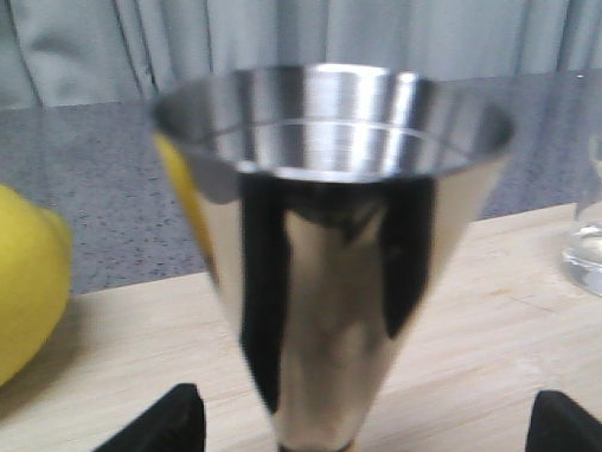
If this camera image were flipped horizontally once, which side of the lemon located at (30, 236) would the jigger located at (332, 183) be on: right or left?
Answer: Left.
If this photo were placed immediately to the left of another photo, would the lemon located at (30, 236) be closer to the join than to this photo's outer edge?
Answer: No.
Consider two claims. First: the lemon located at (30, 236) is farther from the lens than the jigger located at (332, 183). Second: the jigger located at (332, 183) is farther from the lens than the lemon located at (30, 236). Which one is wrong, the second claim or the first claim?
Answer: The second claim.
